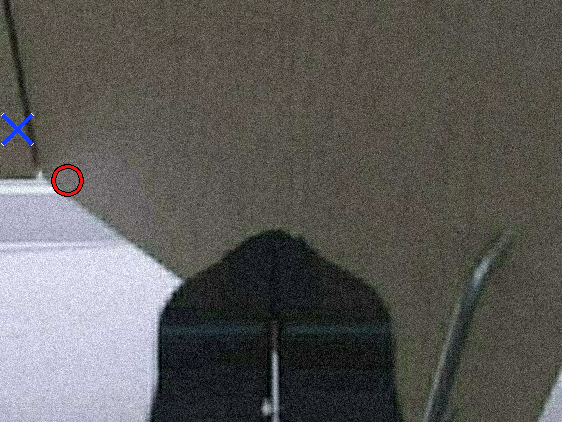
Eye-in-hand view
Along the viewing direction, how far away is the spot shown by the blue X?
20.9 in.

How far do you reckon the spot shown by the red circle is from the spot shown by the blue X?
2.6 in.

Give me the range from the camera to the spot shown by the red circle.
20.8 in.

